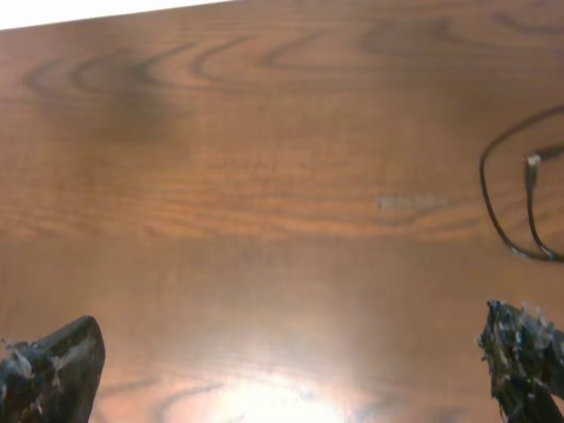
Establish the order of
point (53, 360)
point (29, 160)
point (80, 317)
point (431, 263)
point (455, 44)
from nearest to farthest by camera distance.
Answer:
point (53, 360) < point (431, 263) < point (455, 44) < point (80, 317) < point (29, 160)

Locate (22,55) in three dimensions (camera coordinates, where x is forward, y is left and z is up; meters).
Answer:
(0.620, 0.427, 0.256)

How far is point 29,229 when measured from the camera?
55.7cm

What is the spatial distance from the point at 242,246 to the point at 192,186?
110 millimetres

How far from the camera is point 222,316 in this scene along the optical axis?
0.475 m

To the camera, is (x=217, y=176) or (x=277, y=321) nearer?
(x=277, y=321)

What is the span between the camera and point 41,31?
0.622 m

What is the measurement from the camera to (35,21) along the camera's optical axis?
62.1 centimetres

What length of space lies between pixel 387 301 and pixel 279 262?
0.444 feet

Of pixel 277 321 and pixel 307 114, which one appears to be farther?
pixel 307 114

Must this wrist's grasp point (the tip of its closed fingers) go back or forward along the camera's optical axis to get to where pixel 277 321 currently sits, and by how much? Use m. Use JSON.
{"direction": "forward", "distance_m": 0.365}

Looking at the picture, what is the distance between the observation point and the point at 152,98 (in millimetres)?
554

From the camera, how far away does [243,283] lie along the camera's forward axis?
0.477 metres

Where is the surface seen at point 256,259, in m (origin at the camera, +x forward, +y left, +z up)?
(0.479, 0.032, -0.060)

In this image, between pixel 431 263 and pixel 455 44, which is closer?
pixel 431 263

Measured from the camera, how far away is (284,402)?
1.449 ft

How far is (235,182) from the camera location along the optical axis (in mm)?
503

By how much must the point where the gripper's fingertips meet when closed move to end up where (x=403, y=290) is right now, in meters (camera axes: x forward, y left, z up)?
(0.342, -0.140, -0.057)

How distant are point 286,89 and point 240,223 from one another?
0.624ft

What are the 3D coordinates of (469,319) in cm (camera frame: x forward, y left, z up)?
(41.8, -20.6, -11.8)

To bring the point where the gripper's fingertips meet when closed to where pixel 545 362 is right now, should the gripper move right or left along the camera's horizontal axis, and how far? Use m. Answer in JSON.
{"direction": "right", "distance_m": 0.050}

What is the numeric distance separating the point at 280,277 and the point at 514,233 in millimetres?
272

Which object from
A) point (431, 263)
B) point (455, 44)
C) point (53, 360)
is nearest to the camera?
point (53, 360)

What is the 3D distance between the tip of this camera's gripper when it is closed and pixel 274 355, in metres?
0.384

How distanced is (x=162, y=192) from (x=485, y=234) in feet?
1.340

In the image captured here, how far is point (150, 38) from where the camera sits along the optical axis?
1.883 ft

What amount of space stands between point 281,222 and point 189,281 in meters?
0.141
